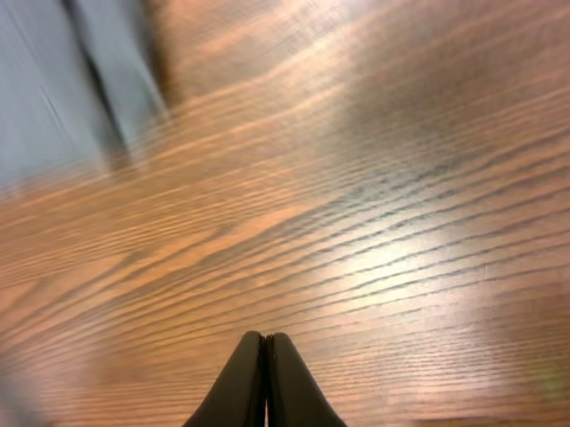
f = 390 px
Measured from the camera, the spot at column 14, row 332 is 342 mm away.
Measured from the camera, the spot at column 263, row 186 is 217 mm away.
Measured from the camera, the spot at column 140, row 365 is 320 mm away.
Measured from the camera, the spot at column 94, row 114 is 219 mm away.
